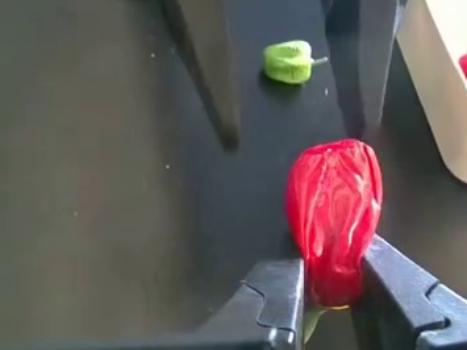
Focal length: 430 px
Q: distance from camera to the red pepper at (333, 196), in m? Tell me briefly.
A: From the lens, the red pepper at (333, 196) is about 0.098 metres away.
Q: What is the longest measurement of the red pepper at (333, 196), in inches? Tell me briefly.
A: The actual length of the red pepper at (333, 196) is close to 1.5 inches.
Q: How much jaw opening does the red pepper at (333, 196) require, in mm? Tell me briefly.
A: Side to side, the width of the red pepper at (333, 196) is about 20 millimetres.
